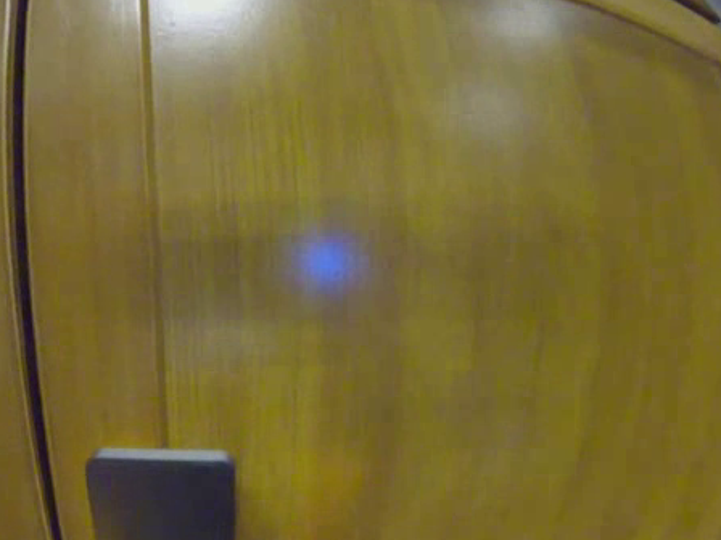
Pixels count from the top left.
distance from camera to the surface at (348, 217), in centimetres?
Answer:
11.8 centimetres.
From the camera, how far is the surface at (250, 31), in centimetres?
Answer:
Around 11.3 centimetres.
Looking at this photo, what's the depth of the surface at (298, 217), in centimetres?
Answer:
Close to 11.6 centimetres.
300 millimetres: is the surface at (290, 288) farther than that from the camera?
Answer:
No.
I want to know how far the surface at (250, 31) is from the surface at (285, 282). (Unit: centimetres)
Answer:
They're about 7.1 centimetres apart.
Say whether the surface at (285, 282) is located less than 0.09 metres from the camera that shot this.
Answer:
No.
